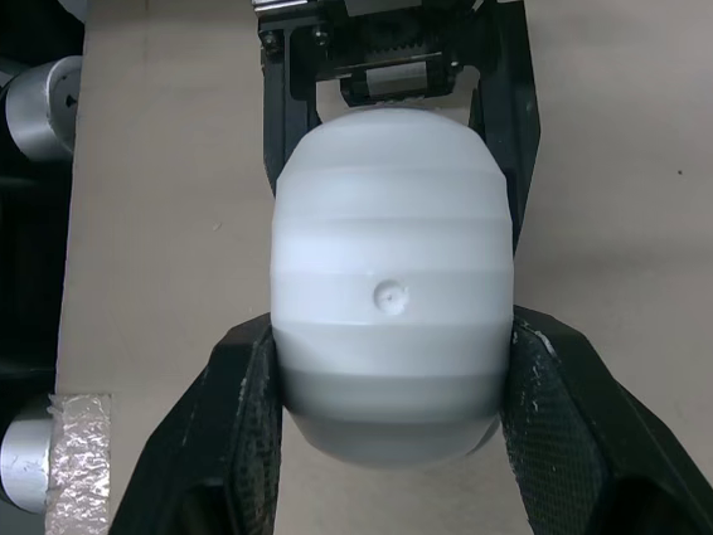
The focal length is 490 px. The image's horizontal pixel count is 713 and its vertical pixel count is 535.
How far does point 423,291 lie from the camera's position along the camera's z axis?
0.259ft

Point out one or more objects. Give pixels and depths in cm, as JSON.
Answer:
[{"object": "domed lid", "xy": [384, 288], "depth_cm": 7.9}]

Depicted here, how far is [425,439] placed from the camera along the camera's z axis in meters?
0.082

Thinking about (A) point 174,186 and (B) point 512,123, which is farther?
(A) point 174,186

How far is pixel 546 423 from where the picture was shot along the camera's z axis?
7.2 cm

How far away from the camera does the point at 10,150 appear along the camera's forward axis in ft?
1.092

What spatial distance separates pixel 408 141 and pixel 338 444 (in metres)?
0.054

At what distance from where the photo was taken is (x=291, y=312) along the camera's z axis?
0.085 metres

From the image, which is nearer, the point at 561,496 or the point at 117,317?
the point at 561,496

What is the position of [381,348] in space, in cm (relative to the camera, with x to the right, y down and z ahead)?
(0.4, 1.3, 7.9)

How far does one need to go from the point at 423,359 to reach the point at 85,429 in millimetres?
173

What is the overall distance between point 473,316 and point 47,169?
0.357 m

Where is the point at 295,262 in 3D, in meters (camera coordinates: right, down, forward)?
(-0.010, -0.001, 0.085)

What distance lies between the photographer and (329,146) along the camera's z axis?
90 mm

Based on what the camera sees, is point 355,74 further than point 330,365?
Yes

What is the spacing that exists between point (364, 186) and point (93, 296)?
171mm

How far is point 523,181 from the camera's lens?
11.7 centimetres

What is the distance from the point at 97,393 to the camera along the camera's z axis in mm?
201
